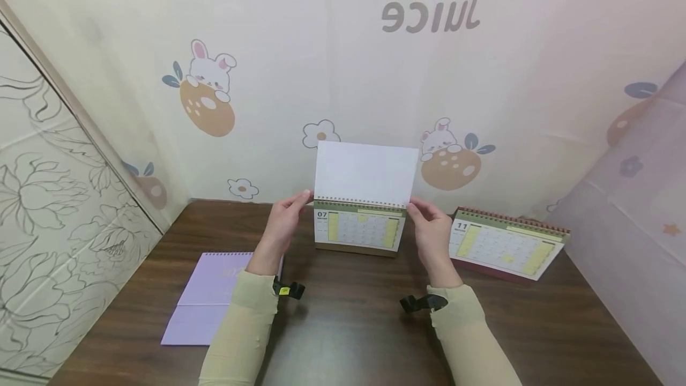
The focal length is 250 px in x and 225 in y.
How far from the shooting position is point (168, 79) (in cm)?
51.0

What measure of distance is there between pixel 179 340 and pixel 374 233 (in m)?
0.421

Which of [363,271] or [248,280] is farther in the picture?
[363,271]

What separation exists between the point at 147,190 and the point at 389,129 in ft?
1.850

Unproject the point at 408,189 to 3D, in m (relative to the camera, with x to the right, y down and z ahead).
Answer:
(0.141, -0.009, 0.475)

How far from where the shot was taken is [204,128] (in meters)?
0.575

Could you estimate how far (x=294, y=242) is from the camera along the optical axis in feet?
2.099

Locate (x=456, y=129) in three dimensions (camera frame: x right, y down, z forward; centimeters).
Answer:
(25.7, -15.1, 52.6)

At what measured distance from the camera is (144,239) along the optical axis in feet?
1.921

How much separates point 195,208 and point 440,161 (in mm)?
678

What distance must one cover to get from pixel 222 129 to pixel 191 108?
7.6 centimetres

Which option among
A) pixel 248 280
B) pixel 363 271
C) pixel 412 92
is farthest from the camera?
pixel 363 271

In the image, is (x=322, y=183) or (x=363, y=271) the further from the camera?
(x=363, y=271)

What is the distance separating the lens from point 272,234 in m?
0.429

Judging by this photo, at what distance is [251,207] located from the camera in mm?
719

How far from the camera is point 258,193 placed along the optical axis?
705mm

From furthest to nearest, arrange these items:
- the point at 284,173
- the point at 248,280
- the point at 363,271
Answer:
the point at 284,173
the point at 363,271
the point at 248,280

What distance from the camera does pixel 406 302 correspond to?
43.6 centimetres

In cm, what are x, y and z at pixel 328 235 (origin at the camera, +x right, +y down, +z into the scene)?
(-1.2, 10.7, 57.0)

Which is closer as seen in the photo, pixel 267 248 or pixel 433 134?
pixel 267 248

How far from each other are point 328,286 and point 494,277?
35.9 cm

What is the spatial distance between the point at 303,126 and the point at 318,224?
0.243 meters

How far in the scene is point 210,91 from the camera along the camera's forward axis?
488 mm
